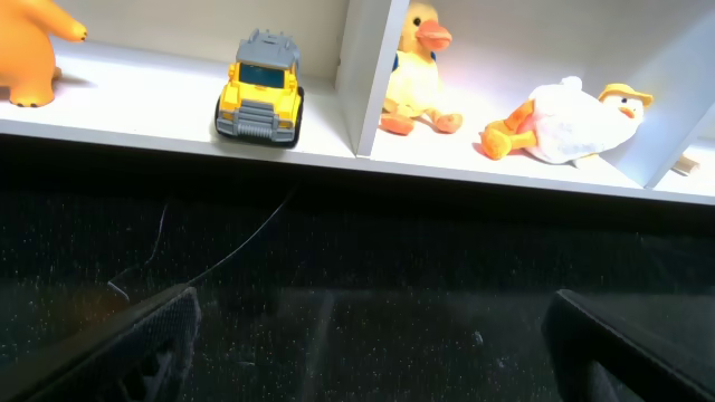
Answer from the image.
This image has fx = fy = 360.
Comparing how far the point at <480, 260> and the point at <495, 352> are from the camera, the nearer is the point at <495, 352>.
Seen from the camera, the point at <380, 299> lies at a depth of 30 centimetres.
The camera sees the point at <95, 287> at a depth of 25 centimetres.
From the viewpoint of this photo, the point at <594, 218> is 49 centimetres away.
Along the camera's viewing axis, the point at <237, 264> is 30 centimetres out.
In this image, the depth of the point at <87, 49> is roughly 38 centimetres.
